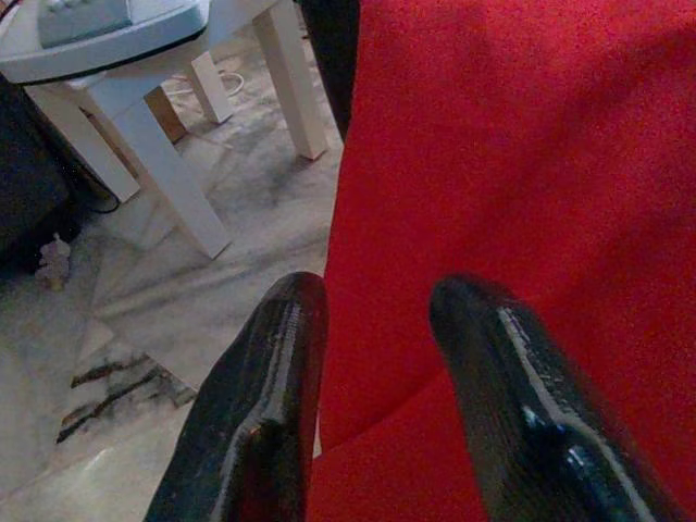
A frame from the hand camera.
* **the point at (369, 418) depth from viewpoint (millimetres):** 278
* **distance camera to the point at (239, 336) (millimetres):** 74
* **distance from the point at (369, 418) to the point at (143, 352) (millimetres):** 525
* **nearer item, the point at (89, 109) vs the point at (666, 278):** point at (666, 278)
